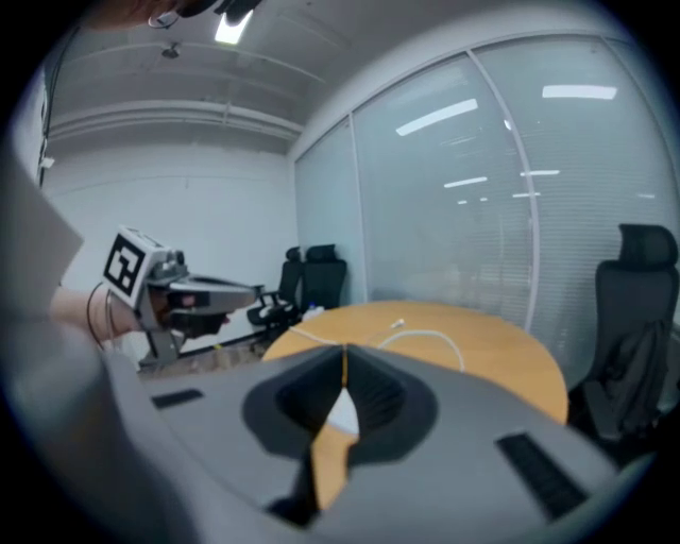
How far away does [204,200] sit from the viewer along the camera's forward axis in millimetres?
1441

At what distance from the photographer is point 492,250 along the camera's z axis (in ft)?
2.079

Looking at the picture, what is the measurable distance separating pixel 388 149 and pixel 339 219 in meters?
0.716

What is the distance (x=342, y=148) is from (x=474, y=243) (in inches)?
52.80

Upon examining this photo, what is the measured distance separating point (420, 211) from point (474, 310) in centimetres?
65.2

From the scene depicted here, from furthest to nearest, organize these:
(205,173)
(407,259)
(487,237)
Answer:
(205,173)
(407,259)
(487,237)

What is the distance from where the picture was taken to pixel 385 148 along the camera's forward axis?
98.9 centimetres

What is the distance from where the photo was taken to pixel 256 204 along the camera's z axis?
6.091ft

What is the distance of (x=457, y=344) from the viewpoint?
460 millimetres

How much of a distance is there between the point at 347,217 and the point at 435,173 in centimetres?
76.9

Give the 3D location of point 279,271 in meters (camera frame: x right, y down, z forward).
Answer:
(-0.883, 0.053, 2.128)

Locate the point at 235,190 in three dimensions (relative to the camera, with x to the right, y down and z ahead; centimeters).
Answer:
(-135.5, -96.4, 166.7)

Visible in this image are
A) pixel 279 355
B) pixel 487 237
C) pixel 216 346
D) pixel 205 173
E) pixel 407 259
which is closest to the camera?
pixel 279 355

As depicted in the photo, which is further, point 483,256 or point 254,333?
point 254,333

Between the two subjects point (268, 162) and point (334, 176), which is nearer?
point (334, 176)

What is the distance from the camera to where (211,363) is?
132.1 centimetres

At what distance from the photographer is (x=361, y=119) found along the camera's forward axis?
107.7cm

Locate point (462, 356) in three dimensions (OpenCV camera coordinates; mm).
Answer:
(373, 279, 396)

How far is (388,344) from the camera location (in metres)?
0.527

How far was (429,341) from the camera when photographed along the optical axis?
20.20 inches

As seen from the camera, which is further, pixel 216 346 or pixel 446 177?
pixel 216 346

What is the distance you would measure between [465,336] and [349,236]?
112.1cm

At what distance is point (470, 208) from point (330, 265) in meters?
1.139
